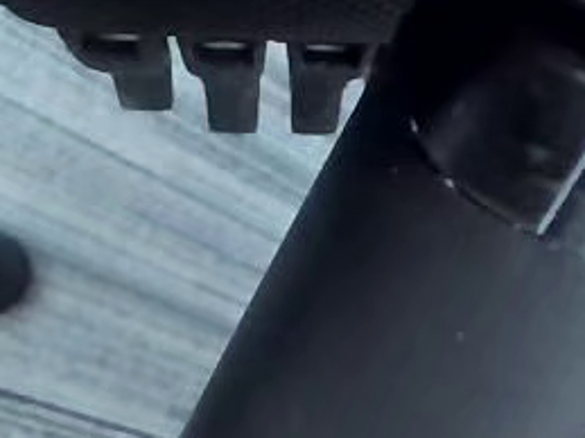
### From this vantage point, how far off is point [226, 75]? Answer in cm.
12.3 centimetres

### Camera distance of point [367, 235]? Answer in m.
0.049 metres

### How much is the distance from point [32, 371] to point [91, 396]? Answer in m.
0.045 metres

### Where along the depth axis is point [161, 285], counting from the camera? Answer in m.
0.544 metres

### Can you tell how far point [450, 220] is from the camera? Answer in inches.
1.8 inches

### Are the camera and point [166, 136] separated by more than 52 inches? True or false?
False

